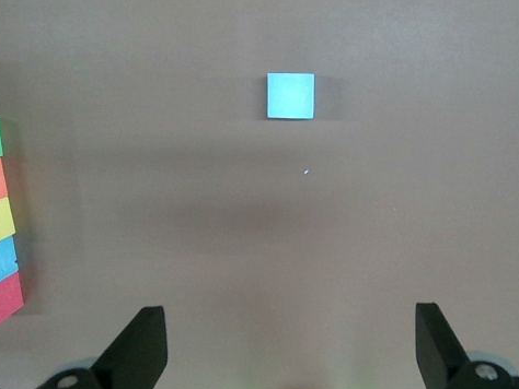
In the pointing direction, the distance still to close between the jaws and the light blue block near (x=290, y=90) is 41 centimeters.
Horizontally, the light blue block near (x=290, y=90) is offset from the gripper to the left.
Viewed through the wrist-mounted camera, the light blue block near (x=290, y=90) is displaced vertically from the gripper's boresight by 10 centimeters up.
